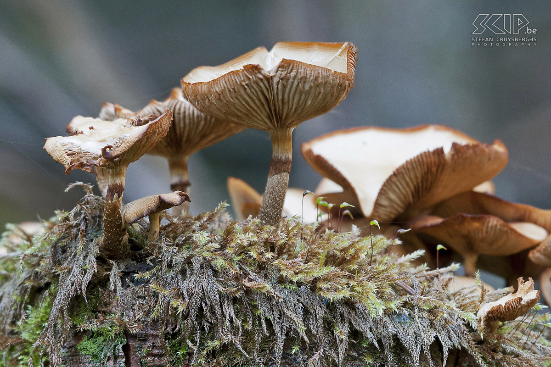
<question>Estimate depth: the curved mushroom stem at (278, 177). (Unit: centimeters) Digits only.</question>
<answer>9.8</answer>
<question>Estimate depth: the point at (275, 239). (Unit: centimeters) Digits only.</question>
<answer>8.8</answer>
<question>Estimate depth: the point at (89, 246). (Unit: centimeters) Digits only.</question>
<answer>8.9</answer>
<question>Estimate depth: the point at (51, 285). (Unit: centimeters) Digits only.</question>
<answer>9.0</answer>
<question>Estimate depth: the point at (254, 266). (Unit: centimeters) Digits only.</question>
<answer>8.5</answer>
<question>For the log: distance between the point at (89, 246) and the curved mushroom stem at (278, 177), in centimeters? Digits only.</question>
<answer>4.1</answer>
